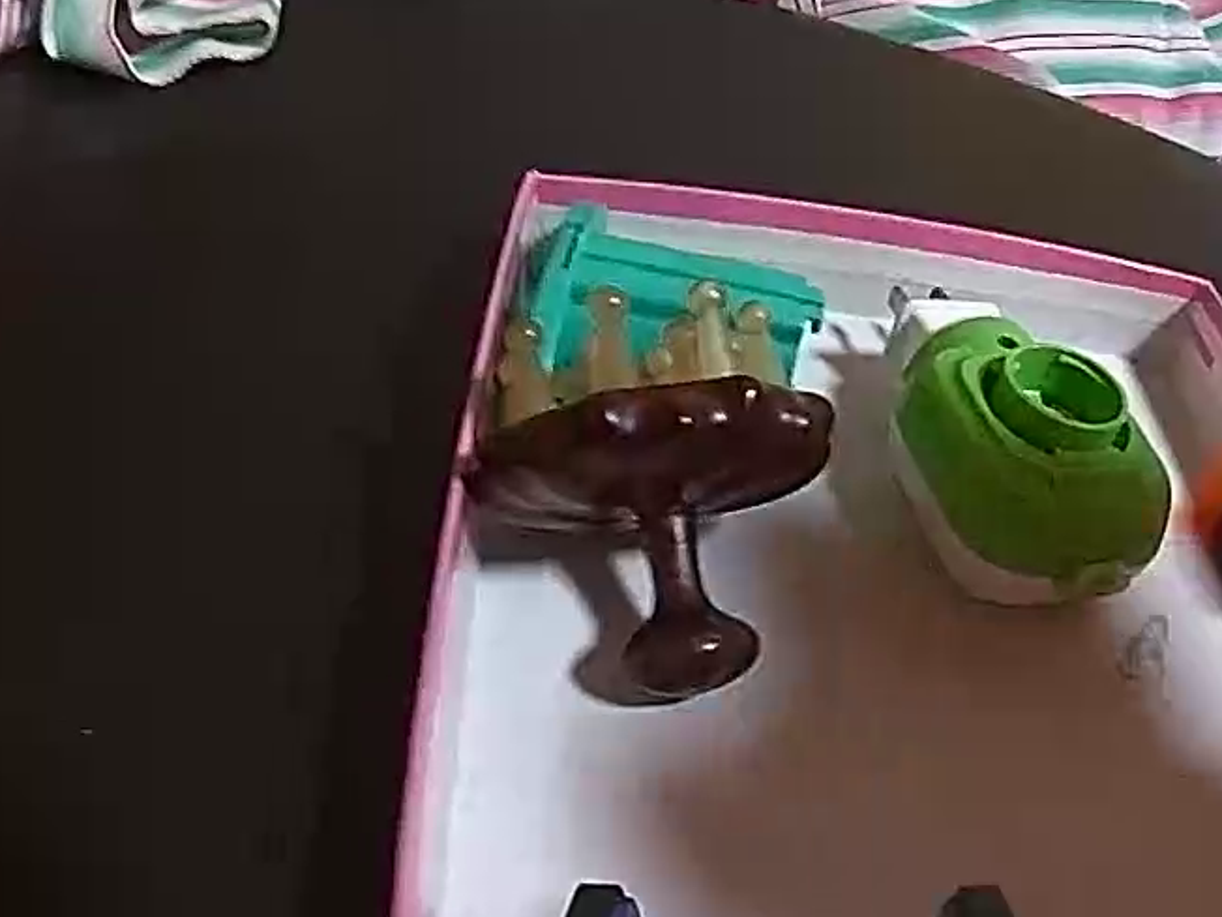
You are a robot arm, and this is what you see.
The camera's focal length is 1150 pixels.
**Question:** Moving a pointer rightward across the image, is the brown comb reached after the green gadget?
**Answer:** no

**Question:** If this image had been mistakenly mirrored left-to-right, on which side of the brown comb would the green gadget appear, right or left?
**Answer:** left

